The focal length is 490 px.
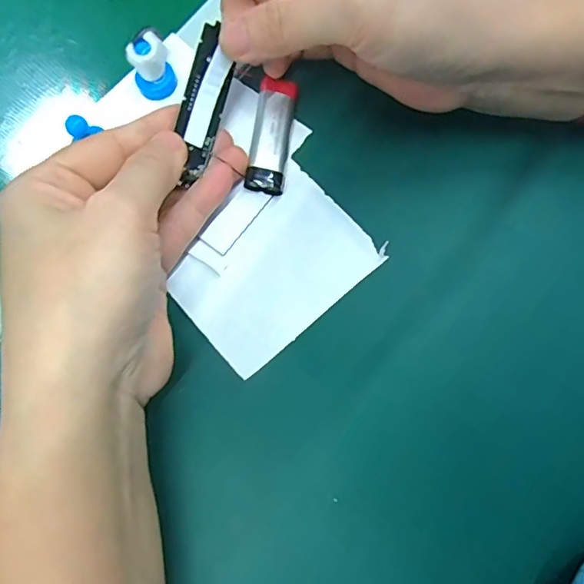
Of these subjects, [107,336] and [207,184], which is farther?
[207,184]

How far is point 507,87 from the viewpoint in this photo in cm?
19.0

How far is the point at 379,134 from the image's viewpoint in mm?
229

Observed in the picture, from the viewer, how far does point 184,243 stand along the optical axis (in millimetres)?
201

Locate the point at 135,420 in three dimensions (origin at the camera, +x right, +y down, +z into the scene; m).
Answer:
(-0.052, 0.043, 0.163)

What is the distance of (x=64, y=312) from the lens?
0.138 m

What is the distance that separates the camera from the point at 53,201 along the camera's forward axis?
163 millimetres

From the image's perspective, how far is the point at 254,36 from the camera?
0.185 m

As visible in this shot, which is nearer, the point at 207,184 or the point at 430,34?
the point at 430,34

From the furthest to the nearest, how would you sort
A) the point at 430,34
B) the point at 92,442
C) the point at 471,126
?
the point at 471,126 > the point at 430,34 > the point at 92,442

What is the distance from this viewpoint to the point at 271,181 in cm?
21.3

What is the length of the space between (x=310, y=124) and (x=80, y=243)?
127 millimetres

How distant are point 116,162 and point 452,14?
130 mm

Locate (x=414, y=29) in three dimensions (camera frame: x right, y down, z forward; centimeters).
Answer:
(4.2, -8.9, 16.7)

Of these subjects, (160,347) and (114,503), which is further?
(160,347)

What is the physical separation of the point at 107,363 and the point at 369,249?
0.383 ft

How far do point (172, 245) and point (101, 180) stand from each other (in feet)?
0.117

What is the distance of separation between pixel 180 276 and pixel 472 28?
14.4cm

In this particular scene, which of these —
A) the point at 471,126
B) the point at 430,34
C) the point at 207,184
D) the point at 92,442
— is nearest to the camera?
the point at 92,442

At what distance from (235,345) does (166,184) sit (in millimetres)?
70

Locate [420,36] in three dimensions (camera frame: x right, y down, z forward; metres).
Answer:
(0.044, -0.087, 0.168)

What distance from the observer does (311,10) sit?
0.171 meters

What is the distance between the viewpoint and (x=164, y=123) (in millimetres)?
199
